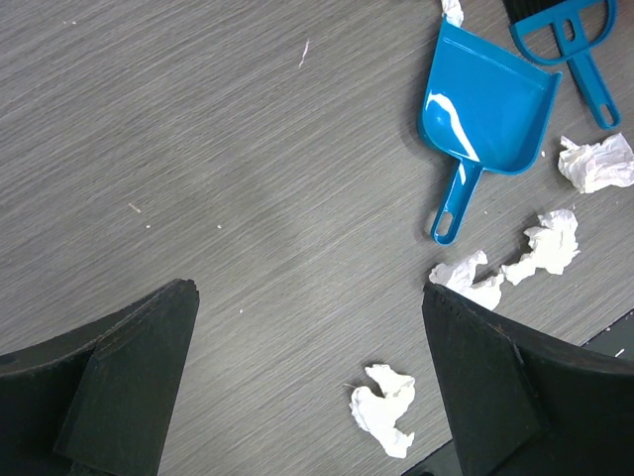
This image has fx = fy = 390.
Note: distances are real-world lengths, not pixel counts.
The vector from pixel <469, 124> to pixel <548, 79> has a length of 0.09 metres.
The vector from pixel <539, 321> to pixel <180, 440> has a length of 0.35 metres.
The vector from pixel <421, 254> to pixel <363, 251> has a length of 0.05 metres.
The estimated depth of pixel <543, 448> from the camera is 0.07 metres.
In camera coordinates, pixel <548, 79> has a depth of 0.36 metres.
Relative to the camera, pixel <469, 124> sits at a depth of 0.35 metres.
